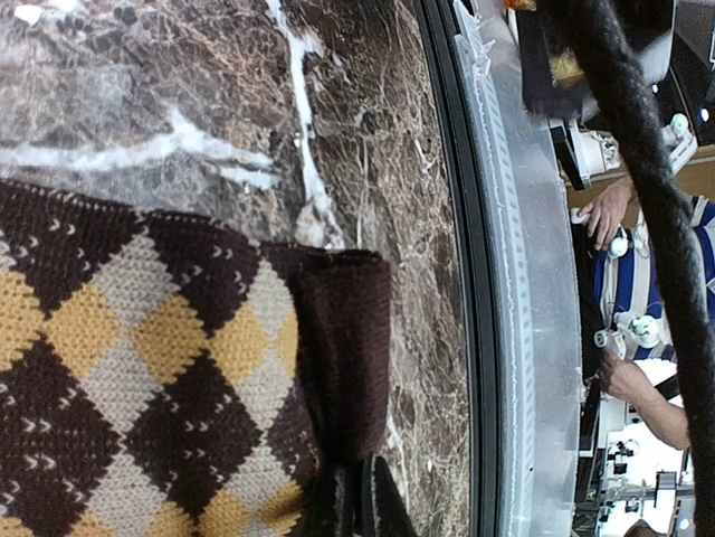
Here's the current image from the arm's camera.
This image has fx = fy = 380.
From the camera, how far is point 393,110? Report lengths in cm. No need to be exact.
15 cm
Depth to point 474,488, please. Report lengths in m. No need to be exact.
0.17 m
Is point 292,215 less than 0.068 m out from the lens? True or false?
false
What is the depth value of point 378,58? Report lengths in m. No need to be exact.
0.14 m
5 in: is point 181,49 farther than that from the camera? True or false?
false
